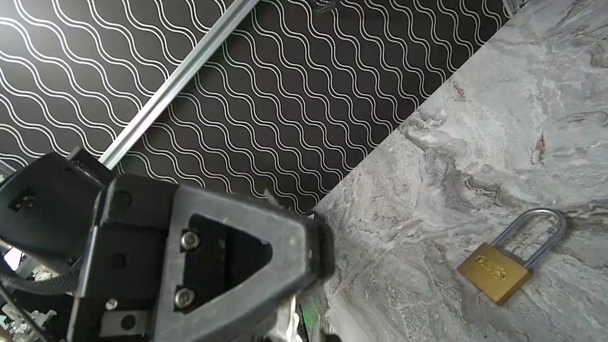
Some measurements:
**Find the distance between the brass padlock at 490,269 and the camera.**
Approx. 32.6 cm.

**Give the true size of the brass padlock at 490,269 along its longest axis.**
Approx. 11.6 cm.

